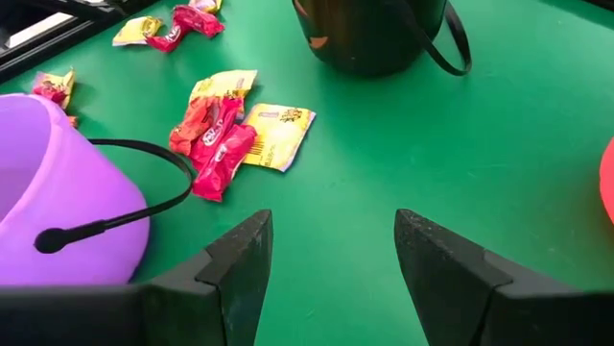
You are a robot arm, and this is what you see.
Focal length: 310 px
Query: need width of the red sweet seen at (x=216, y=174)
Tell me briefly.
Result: The span of the red sweet seen at (x=216, y=174) from edge to edge is 26 millimeters.
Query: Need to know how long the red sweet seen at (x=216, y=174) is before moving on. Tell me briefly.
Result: The span of the red sweet seen at (x=216, y=174) along its longest direction is 82 millimeters.
